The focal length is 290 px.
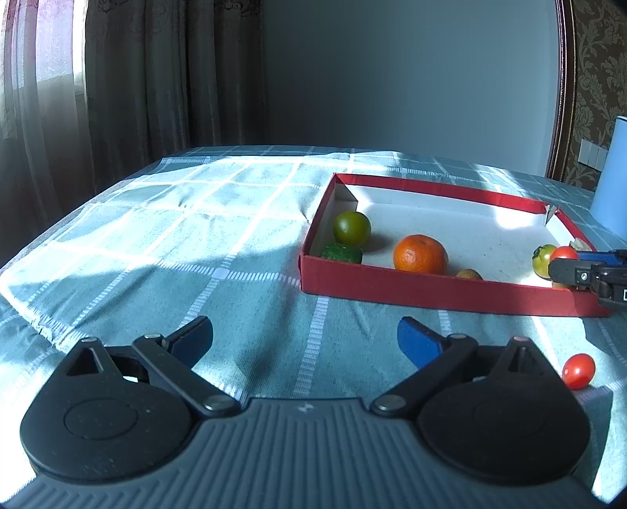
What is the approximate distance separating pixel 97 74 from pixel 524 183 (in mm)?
1111

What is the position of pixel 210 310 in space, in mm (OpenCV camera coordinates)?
(-68, 44, 199)

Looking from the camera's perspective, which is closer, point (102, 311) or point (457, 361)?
point (457, 361)

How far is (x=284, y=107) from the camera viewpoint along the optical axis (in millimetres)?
1205

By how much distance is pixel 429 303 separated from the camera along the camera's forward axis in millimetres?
196

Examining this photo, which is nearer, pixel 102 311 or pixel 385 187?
pixel 102 311

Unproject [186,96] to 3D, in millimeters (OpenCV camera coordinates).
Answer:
(-406, -517, 838)

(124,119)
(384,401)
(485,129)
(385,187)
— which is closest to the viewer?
(384,401)

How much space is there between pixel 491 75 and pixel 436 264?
3.481ft

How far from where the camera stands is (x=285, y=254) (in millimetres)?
259

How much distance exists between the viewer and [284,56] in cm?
108.2

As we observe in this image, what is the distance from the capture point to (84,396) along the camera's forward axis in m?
0.050

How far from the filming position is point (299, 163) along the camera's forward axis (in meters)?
0.485

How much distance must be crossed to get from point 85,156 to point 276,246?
69.4cm

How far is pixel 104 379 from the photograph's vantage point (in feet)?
0.192

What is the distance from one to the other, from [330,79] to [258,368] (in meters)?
1.199

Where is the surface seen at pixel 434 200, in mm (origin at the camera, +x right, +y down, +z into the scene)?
(160, -60, 337)

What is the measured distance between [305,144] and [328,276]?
116.1 centimetres

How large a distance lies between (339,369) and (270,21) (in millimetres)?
1396

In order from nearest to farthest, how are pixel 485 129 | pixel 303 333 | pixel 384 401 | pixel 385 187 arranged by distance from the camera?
pixel 384 401 < pixel 303 333 < pixel 385 187 < pixel 485 129

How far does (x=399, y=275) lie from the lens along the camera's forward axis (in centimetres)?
18.6

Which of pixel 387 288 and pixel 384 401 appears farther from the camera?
pixel 387 288

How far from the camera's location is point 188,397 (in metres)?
0.062
